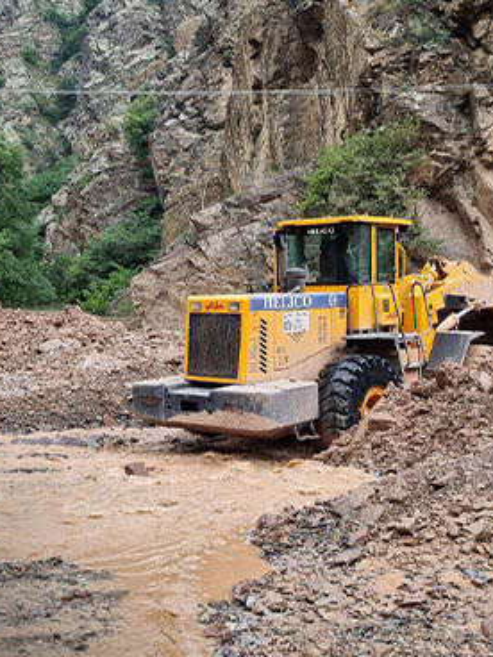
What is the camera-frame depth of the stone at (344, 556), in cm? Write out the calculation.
Edge pixels: (330, 562), (363, 552)
True size across the line of sight: about 22.6 cm
Size in pixels = sqrt((363 - 330)^2 + (562 - 552)^2) = 34 px
Focal length: about 780 px
Distance = focal length * true size / size in pixels = 780 * 22.6 / 34 = 518.5 cm
